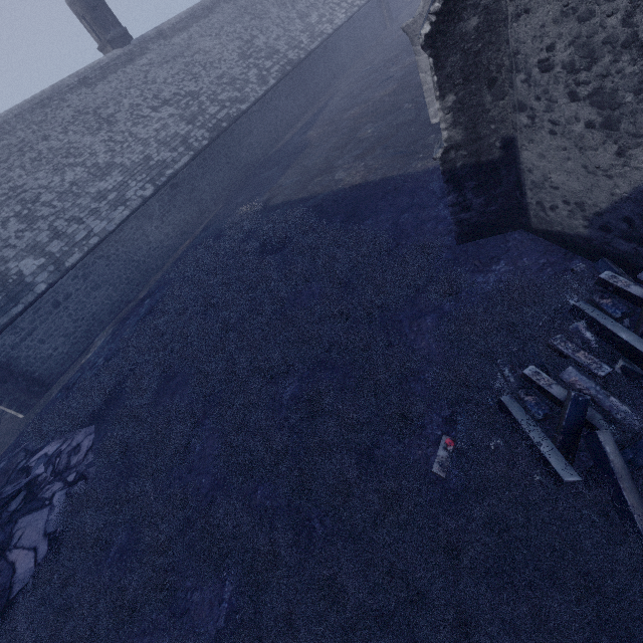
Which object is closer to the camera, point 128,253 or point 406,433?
point 406,433

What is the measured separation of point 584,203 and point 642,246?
3.43ft

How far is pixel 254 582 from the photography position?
4621 mm

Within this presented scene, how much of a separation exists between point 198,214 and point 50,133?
8.29m

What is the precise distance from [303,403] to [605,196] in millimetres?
5946

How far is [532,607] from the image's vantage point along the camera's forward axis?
10.9 ft

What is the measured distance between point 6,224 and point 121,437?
13.1 metres

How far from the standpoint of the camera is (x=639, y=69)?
3.54m

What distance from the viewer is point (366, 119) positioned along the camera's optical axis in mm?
17000

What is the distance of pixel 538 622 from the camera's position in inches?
126

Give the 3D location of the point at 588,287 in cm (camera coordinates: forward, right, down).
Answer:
(513, 426, -54)

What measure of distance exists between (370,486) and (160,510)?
14.1 ft

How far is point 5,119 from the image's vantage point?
55.7 feet

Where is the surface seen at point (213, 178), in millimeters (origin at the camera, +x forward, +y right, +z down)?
(19453, -6535, -8663)

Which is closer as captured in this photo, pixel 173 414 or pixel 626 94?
pixel 626 94

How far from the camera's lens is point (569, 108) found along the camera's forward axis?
4.50 m

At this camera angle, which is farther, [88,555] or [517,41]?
[88,555]

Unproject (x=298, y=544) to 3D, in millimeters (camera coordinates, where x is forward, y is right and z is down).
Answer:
(4867, -342, 3369)

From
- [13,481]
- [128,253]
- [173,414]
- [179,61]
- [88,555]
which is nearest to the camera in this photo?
[88,555]

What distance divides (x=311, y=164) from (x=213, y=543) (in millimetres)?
16274

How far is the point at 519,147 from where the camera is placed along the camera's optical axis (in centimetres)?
571

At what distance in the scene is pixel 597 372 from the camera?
4.29 m

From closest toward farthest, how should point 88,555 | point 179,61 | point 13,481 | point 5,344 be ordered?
point 88,555, point 13,481, point 5,344, point 179,61
